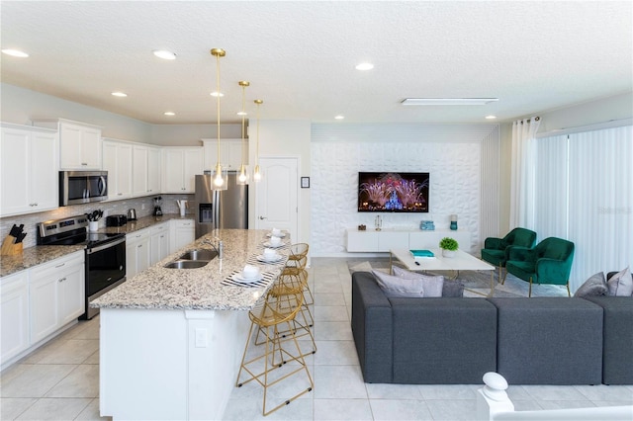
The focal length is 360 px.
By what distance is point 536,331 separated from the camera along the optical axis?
9.18ft

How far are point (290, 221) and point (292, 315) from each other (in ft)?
13.0

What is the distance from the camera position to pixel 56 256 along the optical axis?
140 inches

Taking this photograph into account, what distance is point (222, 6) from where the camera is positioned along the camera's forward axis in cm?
213

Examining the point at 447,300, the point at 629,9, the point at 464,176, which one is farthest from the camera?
the point at 464,176

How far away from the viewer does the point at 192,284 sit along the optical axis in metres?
2.58

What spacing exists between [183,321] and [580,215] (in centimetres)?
526

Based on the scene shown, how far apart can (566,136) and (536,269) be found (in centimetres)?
202

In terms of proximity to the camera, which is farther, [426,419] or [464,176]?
[464,176]

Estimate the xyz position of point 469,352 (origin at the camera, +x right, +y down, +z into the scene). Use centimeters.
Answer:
(120, 112, 282)

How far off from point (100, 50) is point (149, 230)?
337 centimetres

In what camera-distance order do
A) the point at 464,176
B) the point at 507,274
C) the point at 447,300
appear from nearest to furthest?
1. the point at 447,300
2. the point at 507,274
3. the point at 464,176

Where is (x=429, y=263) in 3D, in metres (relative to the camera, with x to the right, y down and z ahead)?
(1.61, 0.75, 5.10)

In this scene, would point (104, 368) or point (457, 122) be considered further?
point (457, 122)

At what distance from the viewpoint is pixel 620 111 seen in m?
4.34

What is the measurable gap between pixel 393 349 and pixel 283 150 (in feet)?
14.3

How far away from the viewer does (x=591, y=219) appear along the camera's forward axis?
476 cm

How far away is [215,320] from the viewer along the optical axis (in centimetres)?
226

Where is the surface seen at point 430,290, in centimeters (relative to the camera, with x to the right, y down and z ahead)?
(97, 68, 306)

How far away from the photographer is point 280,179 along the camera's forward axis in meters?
6.49

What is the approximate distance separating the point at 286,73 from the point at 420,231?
453 centimetres

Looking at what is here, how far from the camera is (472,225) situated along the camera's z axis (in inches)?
289

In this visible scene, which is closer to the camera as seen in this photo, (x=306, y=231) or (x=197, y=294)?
(x=197, y=294)
